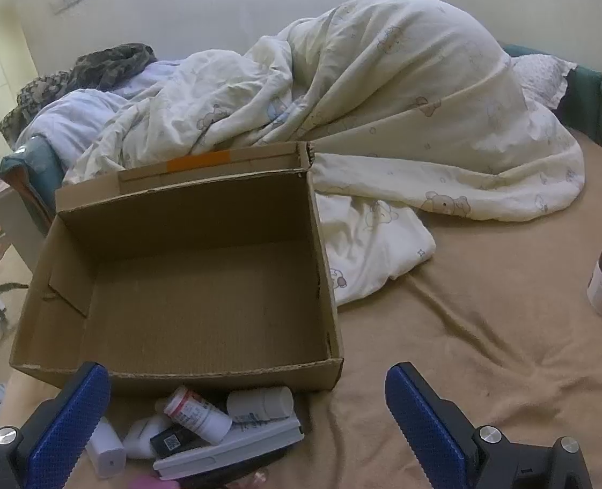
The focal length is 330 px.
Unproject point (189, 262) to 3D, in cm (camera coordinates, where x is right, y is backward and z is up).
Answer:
(-13.2, -37.3, -2.1)

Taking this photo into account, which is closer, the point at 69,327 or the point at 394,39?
the point at 69,327

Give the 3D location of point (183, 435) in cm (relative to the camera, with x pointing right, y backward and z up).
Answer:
(-8.8, -21.3, -14.8)

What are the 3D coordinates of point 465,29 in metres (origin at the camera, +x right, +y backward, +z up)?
(0.289, -0.412, 0.357)

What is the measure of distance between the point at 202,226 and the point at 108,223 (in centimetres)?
10.8

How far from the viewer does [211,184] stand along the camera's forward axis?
0.996ft

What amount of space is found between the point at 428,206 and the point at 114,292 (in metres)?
0.412

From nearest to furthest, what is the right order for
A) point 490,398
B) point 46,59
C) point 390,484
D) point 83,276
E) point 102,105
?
point 390,484 → point 490,398 → point 83,276 → point 102,105 → point 46,59

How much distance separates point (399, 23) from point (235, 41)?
135.3 cm

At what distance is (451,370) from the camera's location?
26.7cm

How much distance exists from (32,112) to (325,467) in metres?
1.209

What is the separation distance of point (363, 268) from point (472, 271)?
0.440 feet

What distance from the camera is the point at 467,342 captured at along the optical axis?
11.30 inches

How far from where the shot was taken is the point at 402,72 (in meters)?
0.434

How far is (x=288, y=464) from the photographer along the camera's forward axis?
0.709 ft

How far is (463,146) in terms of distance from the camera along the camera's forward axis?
0.451 m

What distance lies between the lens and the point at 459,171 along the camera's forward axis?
46.0 centimetres

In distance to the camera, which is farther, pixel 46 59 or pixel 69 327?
pixel 46 59

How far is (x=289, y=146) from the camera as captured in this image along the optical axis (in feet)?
1.551

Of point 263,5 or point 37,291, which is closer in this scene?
point 37,291

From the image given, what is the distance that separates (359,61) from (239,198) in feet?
0.981

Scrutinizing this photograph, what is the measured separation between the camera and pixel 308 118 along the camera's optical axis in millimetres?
484

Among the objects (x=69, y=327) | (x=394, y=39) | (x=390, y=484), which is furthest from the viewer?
(x=394, y=39)
